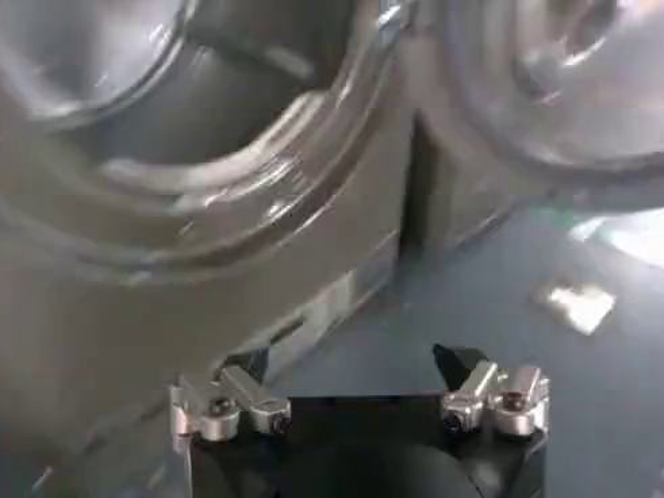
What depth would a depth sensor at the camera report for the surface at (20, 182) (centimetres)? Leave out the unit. 36.2
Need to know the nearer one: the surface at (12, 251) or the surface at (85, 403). surface at (12, 251)
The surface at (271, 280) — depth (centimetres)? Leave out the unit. 62.5
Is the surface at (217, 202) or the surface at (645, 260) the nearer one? surface at (217, 202)
